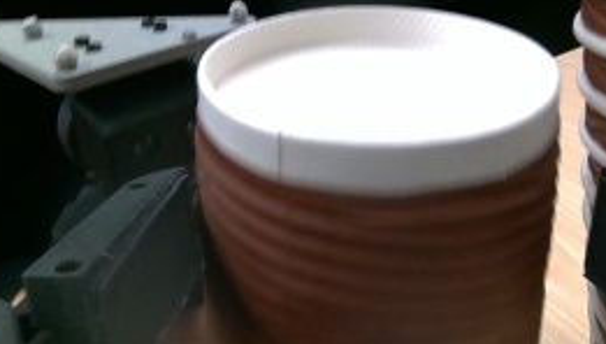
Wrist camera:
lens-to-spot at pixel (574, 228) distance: 0.31 m
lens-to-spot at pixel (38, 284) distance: 0.06 m
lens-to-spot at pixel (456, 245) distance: 0.08 m
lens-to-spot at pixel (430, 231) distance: 0.07 m
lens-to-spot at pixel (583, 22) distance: 0.12 m
